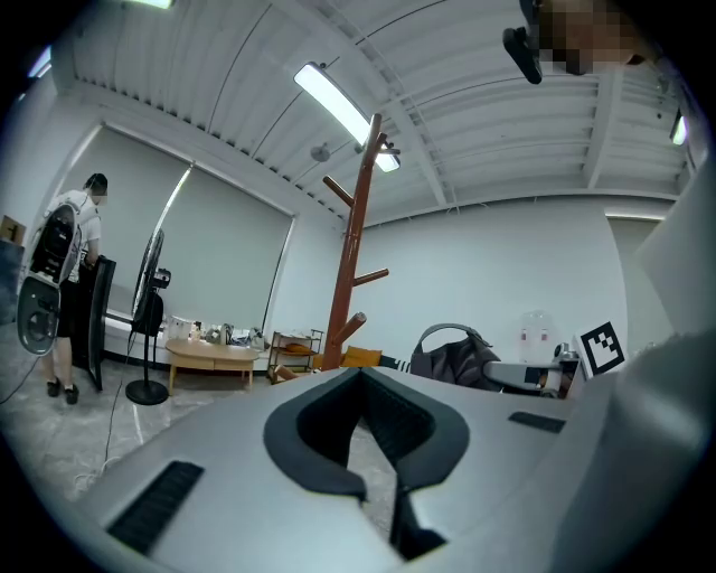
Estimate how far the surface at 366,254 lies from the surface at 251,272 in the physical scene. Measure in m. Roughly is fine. 1.8 m.
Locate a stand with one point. 351,257
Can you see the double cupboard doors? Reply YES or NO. NO.
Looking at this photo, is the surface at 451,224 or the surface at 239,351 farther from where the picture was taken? The surface at 451,224.
